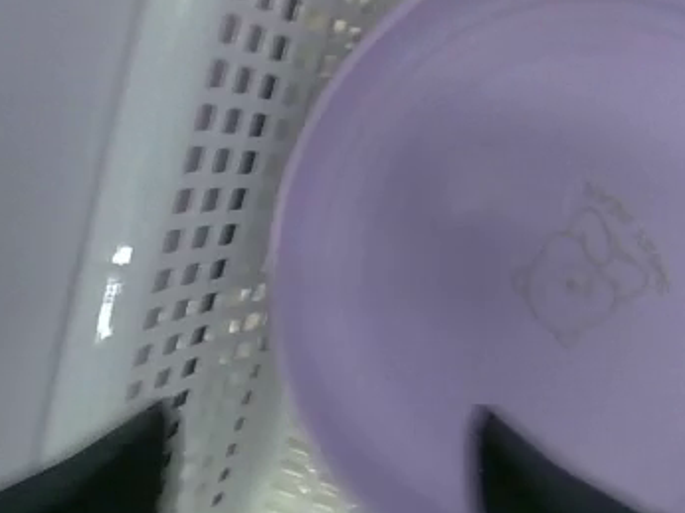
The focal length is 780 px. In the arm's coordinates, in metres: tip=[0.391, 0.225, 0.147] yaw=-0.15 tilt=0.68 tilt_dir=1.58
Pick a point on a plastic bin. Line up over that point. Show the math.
Plastic bin: pixel (212, 199)
Where the gripper would land: (377, 303)
Error right in the picture ≈ -0.039 m
Error up in the picture ≈ 0.037 m
Picture right, in the arm's axes = (cos(yaw), sin(yaw)) = (cos(-0.15), sin(-0.15)) = (0.989, -0.149)
Picture up, in the arm's axes = (-sin(yaw), cos(yaw)) = (0.149, 0.989)
Move = error right * picture right + error up * picture up = -0.039 * (0.989, -0.149) + 0.037 * (0.149, 0.989) = (-0.033, 0.042) m
Goal = tip + move = (0.391, 0.225) + (-0.033, 0.042) = (0.358, 0.267) m
Length of the move = sqrt((-0.033)^2 + 0.042^2) = 0.053 m
Lined up already (within 0.02 m)? 0.053 >= 0.02, so no
